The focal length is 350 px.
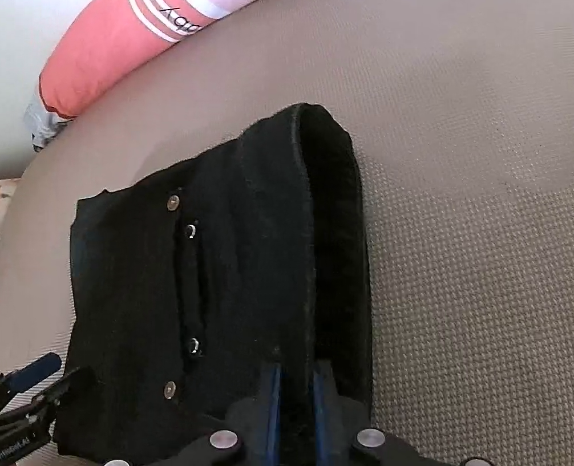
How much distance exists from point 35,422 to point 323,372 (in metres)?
0.20

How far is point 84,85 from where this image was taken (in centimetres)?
52.1

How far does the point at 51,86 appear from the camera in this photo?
20.54 inches

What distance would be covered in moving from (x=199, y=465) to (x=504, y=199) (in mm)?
181

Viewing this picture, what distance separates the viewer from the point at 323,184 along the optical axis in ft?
0.62

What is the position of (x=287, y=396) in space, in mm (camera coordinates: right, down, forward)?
(0, 60, 120)

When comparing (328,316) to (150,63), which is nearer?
(328,316)

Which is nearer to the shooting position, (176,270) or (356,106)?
(176,270)

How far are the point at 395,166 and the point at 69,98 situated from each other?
621 millimetres

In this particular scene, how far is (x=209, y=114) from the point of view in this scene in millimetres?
324

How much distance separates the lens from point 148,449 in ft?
0.52

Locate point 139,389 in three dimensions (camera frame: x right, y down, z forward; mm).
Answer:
(-88, 89, 179)

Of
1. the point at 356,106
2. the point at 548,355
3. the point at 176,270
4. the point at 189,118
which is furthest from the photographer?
the point at 189,118

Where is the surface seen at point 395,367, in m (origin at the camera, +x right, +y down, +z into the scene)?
(0.052, 0.063, 0.153)

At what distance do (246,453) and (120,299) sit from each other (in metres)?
0.17

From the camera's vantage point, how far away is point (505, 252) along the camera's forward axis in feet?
0.49

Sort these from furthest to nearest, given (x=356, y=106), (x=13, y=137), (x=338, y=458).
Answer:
(x=13, y=137)
(x=356, y=106)
(x=338, y=458)

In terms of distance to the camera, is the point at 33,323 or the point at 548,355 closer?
the point at 548,355

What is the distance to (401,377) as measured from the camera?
14.9cm

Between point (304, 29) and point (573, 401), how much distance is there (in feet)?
1.22

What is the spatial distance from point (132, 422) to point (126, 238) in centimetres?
12.2

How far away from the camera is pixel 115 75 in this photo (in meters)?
0.51

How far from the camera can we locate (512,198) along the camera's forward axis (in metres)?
0.16
